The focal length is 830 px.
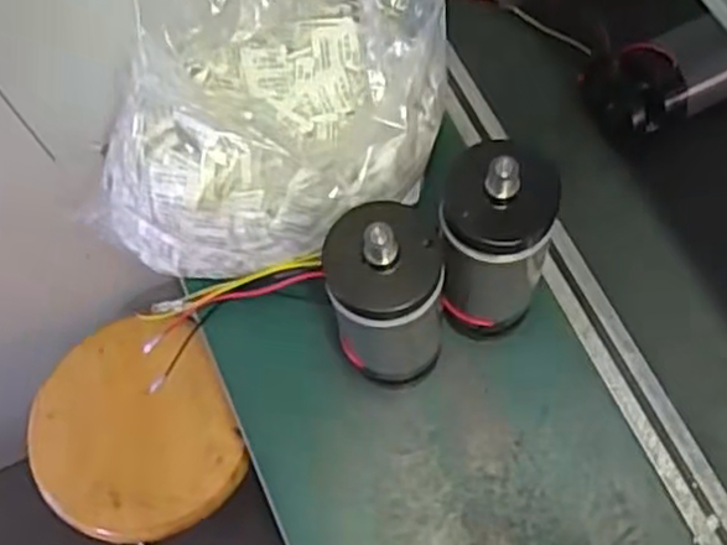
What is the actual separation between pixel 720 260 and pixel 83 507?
2.650ft

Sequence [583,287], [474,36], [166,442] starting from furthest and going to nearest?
[166,442]
[474,36]
[583,287]

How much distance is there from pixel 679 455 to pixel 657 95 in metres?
0.329

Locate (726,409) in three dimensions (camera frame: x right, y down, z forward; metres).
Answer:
(0.313, 0.118, 0.702)

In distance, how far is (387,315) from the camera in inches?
21.73

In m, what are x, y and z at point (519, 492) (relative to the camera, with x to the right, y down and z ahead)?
(0.130, 0.183, 0.682)

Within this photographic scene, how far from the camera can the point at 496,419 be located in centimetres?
70.6

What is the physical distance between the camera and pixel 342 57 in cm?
78.5

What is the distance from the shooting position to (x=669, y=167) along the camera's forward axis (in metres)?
0.792

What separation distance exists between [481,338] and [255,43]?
341mm

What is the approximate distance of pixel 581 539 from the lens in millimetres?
663

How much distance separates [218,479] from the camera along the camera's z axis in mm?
1005

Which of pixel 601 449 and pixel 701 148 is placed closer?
pixel 601 449

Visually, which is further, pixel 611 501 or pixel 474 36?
pixel 474 36

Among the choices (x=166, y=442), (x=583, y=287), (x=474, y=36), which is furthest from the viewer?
(x=166, y=442)

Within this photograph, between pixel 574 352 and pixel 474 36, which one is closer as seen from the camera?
pixel 574 352

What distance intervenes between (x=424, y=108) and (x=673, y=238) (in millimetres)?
283

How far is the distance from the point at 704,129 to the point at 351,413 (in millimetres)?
428

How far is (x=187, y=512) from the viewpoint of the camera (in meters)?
1.012

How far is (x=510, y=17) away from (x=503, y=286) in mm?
343

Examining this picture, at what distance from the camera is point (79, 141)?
855mm

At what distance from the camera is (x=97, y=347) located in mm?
1069

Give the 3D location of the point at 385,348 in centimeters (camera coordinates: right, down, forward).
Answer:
(1.8, 6.0, 64.6)
